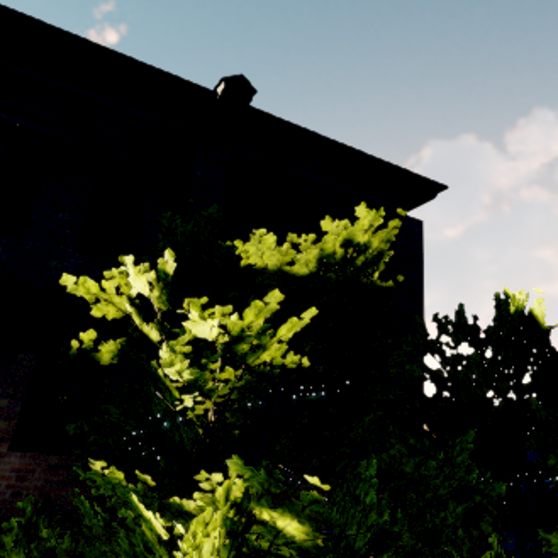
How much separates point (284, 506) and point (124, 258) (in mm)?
2872

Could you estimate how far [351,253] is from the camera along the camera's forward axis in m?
6.96

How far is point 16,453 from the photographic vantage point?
877 centimetres

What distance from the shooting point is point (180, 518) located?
5361mm

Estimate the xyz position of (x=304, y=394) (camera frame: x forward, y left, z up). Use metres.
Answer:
(8.32, -0.41, -1.58)

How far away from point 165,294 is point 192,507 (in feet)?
6.35

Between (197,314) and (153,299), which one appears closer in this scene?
(197,314)

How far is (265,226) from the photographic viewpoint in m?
11.6

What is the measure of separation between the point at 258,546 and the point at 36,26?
902cm

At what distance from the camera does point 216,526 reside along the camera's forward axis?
4672 mm

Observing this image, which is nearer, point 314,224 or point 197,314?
point 197,314

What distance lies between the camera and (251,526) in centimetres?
504

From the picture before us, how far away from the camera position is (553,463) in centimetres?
829

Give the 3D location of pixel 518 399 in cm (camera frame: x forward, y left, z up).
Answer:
(912, -394, -189)

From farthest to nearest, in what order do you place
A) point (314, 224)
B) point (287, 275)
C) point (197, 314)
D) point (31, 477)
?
point (314, 224) > point (31, 477) > point (287, 275) > point (197, 314)

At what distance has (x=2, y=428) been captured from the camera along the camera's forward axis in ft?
28.7

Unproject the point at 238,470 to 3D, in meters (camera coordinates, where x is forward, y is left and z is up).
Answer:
(4.80, 0.30, -1.48)

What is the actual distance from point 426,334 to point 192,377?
220 inches

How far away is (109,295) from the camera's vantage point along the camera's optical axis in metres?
6.24

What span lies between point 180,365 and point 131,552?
1.73m

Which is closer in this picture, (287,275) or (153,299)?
(153,299)

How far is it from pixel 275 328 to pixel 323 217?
17.6 ft

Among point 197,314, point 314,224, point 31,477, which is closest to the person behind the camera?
point 197,314
